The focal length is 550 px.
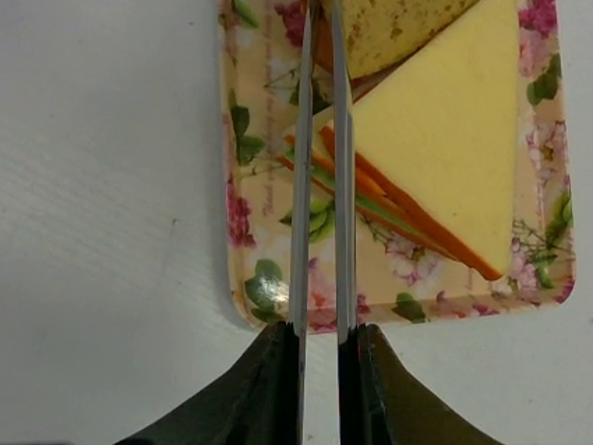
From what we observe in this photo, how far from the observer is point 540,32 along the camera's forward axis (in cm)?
33.5

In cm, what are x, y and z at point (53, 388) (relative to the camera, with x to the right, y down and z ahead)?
(-10.0, 6.9, 23.6)

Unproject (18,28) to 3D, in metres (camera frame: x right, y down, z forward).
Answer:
(-0.117, -0.082, 0.247)

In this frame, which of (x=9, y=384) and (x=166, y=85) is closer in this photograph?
(x=9, y=384)

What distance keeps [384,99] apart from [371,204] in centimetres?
5.2

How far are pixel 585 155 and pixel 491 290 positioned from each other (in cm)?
12.4

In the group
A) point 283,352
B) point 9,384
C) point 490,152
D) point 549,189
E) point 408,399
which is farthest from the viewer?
point 549,189

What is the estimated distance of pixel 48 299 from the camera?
23.9cm

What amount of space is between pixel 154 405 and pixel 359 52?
0.179 metres

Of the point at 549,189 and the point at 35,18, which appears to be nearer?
the point at 35,18

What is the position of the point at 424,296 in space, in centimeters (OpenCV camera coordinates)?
(7.1, 4.1, 29.3)

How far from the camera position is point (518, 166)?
1.065ft

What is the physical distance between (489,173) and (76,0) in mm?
203

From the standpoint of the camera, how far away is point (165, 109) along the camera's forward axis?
0.862ft

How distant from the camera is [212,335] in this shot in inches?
10.18

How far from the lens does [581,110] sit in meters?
0.352

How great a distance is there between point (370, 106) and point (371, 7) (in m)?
0.041

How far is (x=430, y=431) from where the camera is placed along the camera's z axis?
0.245 ft

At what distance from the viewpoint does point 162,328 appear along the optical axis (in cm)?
25.2

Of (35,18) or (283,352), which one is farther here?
(35,18)

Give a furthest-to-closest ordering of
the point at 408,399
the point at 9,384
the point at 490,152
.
the point at 490,152 > the point at 9,384 > the point at 408,399

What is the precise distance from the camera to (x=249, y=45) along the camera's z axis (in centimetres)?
27.6

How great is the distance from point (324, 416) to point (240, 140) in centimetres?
14.3
